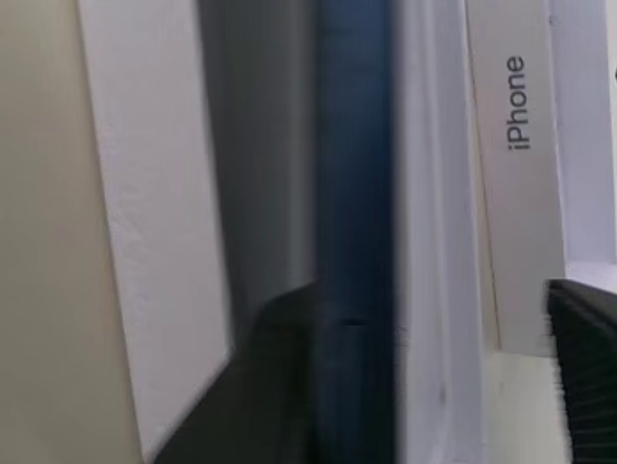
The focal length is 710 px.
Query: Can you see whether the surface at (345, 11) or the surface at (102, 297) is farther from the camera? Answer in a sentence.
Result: Of the surface at (345, 11) and the surface at (102, 297), the one farther from the camera is the surface at (102, 297).
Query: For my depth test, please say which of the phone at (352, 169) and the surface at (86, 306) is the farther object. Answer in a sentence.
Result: Measured from the camera, the farther of the phone at (352, 169) and the surface at (86, 306) is the surface at (86, 306).
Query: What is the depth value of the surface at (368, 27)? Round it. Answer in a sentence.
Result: Looking through the camera, the surface at (368, 27) is about 8 cm away.
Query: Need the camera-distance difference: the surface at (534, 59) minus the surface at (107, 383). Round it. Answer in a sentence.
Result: Subtracting the depth of the surface at (107, 383) from that of the surface at (534, 59) gives 12 cm.
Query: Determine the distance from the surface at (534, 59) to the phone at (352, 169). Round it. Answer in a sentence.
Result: Taking depth into account, the surface at (534, 59) and the phone at (352, 169) are 18 cm apart.
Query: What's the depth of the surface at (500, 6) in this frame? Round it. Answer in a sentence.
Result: The depth of the surface at (500, 6) is 24 cm.
